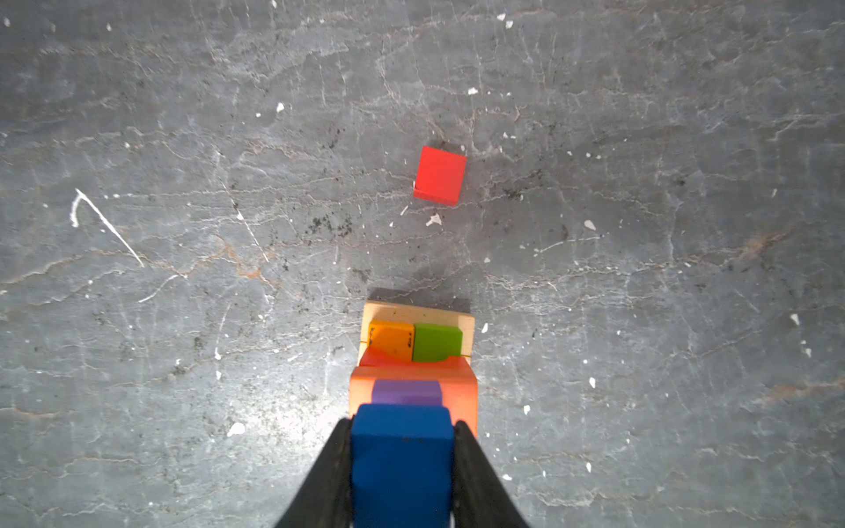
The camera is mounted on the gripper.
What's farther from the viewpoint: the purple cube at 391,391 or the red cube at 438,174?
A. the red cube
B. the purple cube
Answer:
A. the red cube
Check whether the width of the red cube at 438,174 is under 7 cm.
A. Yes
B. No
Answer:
A. Yes
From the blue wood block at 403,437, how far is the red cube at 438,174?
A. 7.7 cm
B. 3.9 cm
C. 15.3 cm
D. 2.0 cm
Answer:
C. 15.3 cm
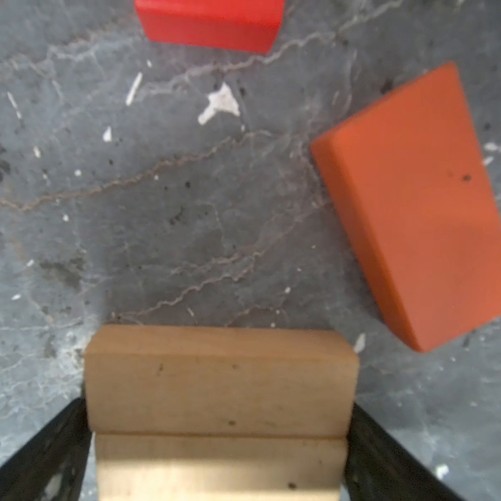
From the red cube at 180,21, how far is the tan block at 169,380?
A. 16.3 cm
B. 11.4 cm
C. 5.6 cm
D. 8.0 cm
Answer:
D. 8.0 cm
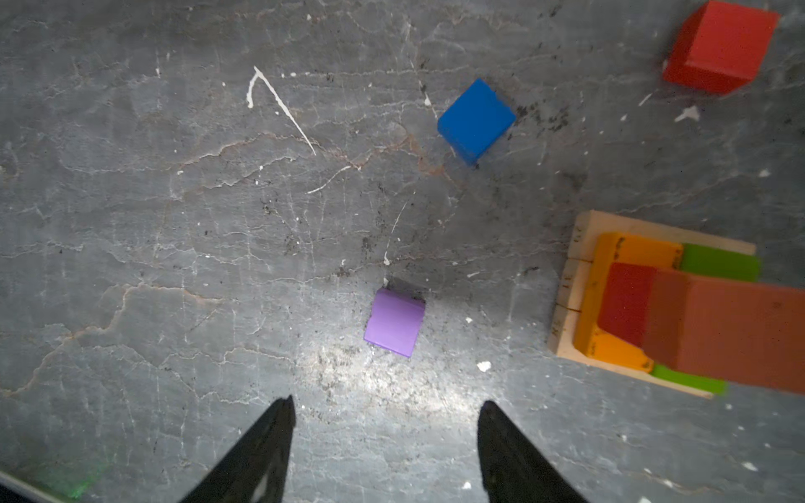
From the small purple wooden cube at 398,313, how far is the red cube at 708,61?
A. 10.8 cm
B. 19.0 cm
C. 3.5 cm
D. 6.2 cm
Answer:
B. 19.0 cm
